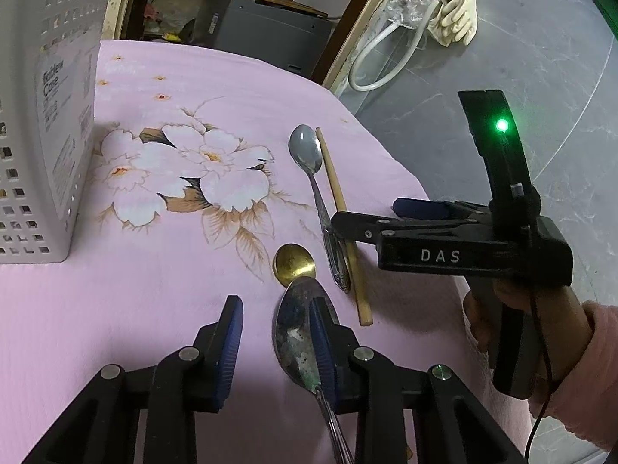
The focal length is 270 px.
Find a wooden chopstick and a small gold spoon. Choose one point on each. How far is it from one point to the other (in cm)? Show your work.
Wooden chopstick: pixel (352, 255), depth ≈ 18.2 cm
Small gold spoon: pixel (292, 262), depth ≈ 15.0 cm
Difference in the image plane ≈ 4.5 cm
Depth difference = 18.2 − 15.0 = 3.2 cm
Total distance = √(difference in the image plane² + depth difference²) = √(4.5² + 3.2²) = 5.5 cm
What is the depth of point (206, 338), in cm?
9.4
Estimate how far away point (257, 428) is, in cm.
9.3
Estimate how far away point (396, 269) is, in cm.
12.4
